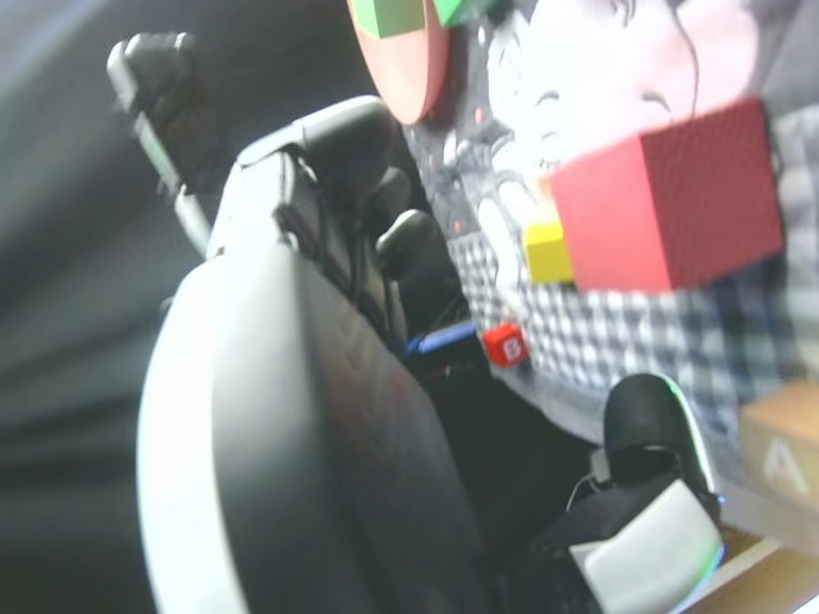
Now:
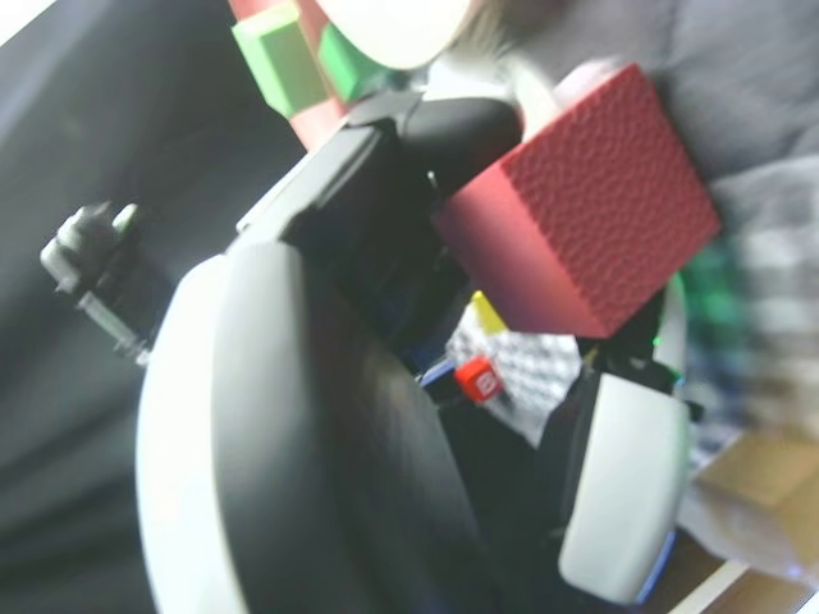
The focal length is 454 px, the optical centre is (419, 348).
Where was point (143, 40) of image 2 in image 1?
out of view
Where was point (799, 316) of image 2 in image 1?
out of view
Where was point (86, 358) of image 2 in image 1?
[111, 273]
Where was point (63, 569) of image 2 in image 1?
[63, 477]
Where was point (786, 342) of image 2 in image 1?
out of view
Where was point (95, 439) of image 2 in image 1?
[109, 354]
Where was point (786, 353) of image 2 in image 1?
out of view
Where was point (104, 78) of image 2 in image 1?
out of view
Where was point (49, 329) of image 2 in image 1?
[79, 238]
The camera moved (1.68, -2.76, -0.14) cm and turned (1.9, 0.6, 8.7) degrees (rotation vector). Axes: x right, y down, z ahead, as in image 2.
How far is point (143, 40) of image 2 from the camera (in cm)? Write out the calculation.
Match in image 1: out of view, so can't triangulate
Depth by eye ~ 45.7 cm
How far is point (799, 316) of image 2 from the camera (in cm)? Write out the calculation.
Match in image 1: out of view, so can't triangulate
Depth by eye ~ 9.1 cm
